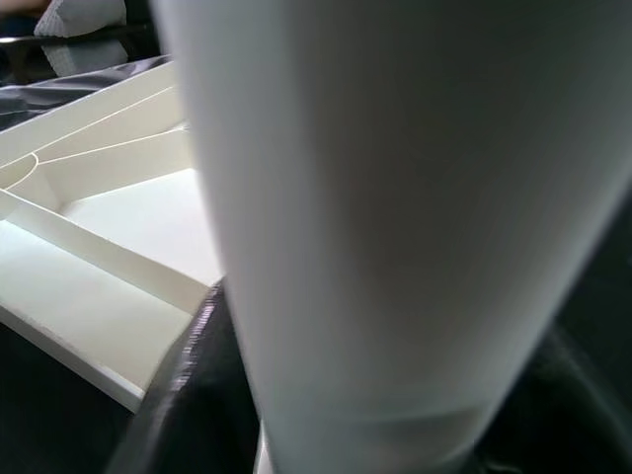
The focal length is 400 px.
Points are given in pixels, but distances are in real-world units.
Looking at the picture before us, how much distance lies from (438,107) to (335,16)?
0.050ft

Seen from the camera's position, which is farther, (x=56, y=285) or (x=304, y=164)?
(x=56, y=285)

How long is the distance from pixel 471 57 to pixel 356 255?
0.03m

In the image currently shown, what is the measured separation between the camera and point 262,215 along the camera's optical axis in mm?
58

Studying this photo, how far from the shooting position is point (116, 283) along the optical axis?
171mm

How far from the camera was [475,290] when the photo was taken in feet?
0.19

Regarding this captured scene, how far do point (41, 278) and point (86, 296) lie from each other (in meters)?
0.03

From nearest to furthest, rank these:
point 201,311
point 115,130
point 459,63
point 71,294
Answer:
point 459,63 < point 201,311 < point 71,294 < point 115,130

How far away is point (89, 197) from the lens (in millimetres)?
237

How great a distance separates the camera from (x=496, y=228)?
5.4cm

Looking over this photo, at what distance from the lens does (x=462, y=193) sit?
0.05 metres

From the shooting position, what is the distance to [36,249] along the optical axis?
0.616 feet

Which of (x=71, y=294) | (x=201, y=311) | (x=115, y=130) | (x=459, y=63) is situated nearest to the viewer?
(x=459, y=63)

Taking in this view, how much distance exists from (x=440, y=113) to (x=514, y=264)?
0.089 ft

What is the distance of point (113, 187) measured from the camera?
0.796ft

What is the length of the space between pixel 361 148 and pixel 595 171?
0.133 feet

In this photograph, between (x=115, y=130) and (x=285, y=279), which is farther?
(x=115, y=130)

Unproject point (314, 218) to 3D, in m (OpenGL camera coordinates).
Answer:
(0.000, 0.002, -0.054)

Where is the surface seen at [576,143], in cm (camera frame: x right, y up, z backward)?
(3.6, 1.2, -5.4)

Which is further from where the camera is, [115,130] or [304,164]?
[115,130]

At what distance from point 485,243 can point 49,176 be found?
251 mm

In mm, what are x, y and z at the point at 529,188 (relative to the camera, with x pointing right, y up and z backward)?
(29, 6, -53)

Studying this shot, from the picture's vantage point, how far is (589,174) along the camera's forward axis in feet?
0.20
